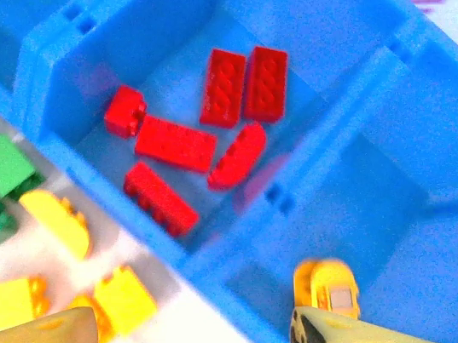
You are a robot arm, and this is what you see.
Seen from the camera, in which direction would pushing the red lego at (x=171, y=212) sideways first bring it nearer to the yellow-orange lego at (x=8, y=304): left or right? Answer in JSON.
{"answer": "left"}
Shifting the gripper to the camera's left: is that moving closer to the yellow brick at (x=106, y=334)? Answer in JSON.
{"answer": "yes"}
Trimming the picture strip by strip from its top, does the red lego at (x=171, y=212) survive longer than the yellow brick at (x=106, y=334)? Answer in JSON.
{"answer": "no"}
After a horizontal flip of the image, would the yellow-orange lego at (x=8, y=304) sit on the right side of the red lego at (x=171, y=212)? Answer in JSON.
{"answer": "yes"}
